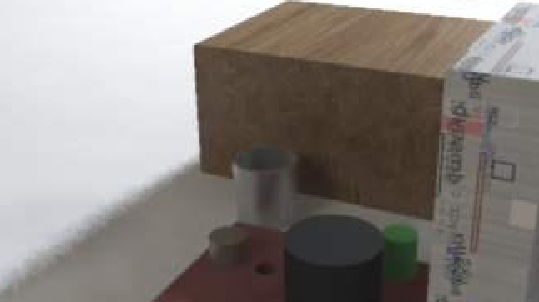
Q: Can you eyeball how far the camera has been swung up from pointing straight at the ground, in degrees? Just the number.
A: 66
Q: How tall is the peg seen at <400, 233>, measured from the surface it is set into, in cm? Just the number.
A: 2.6
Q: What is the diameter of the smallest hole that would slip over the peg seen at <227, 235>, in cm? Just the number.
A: 2.3
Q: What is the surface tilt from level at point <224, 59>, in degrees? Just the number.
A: 89
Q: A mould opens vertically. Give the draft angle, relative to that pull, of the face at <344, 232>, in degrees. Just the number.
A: 90
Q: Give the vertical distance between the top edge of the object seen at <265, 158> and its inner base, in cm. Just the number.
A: 4.4
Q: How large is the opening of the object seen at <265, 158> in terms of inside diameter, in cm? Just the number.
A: 3.9
